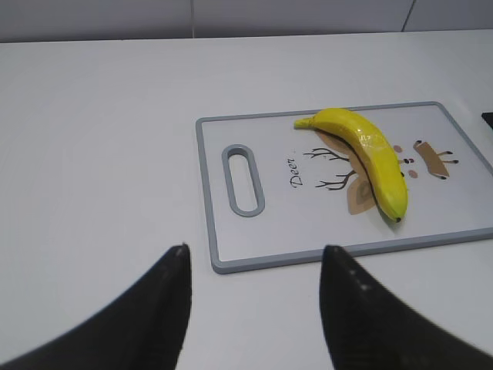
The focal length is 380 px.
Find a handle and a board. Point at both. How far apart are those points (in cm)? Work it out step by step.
Handle: at (235, 149), depth ≈ 47.7 cm
Board: at (312, 193), depth ≈ 43.5 cm
Difference across the image ≈ 10.4 cm
Depth difference = 47.7 − 43.5 = 4.2 cm
Distance = √(difference across the image² + depth difference²) = √(10.4² + 4.2²) = 11.2 cm
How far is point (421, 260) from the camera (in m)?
0.39
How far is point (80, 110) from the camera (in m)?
0.52
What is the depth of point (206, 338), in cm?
33.1
